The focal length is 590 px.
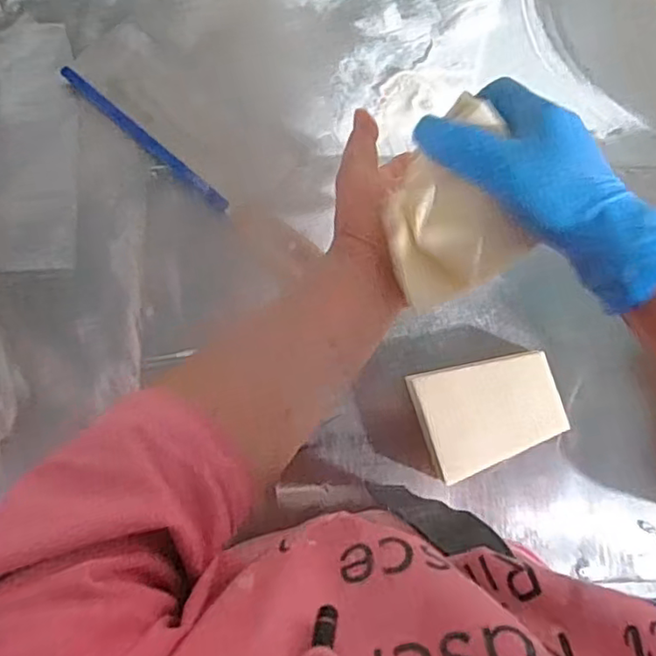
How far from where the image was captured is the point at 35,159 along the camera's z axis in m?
0.519

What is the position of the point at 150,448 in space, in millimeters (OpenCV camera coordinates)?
(-80, 52, 277)

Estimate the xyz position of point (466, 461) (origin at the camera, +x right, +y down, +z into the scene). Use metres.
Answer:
(0.110, 0.101, 0.490)

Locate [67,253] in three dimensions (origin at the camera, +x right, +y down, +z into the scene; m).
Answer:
(-0.231, -0.069, 0.521)

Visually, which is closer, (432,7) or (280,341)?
(280,341)

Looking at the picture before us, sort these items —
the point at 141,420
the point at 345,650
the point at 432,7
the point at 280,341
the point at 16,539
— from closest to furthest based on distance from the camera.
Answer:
the point at 345,650
the point at 16,539
the point at 141,420
the point at 280,341
the point at 432,7

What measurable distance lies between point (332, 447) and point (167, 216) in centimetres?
24.4

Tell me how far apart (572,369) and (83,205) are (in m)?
0.451

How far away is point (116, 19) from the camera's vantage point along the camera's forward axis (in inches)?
20.95

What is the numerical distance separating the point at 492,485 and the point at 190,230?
336mm

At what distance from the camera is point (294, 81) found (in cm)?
53.2

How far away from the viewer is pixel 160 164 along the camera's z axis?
506 millimetres

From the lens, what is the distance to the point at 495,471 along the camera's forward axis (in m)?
0.523

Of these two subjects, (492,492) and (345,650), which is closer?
(345,650)

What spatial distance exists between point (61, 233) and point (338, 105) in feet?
0.910

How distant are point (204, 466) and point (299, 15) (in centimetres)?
44.3

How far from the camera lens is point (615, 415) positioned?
0.514 metres

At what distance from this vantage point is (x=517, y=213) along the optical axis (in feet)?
1.044

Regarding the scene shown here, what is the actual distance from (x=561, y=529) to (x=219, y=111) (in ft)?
1.543

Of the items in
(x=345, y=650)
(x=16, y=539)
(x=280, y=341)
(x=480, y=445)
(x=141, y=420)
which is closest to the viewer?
(x=345, y=650)

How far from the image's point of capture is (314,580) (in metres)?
0.233

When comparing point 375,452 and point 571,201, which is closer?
point 571,201

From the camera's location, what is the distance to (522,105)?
1.086ft
